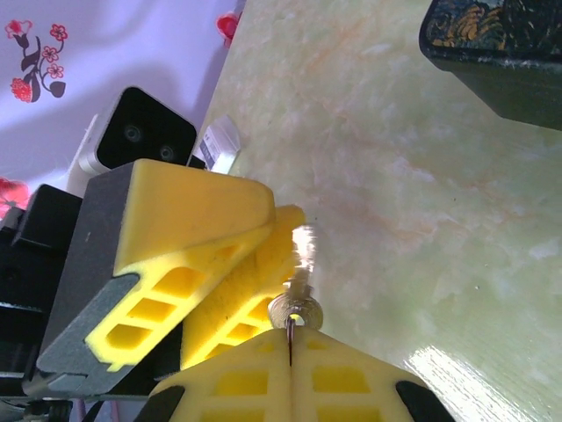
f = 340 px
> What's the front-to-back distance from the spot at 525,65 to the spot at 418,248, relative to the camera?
109 mm
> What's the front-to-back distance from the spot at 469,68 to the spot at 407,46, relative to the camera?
123 mm
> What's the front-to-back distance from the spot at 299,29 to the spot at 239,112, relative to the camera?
76 mm
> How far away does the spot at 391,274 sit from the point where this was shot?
240 mm
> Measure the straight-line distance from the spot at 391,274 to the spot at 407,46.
174 mm
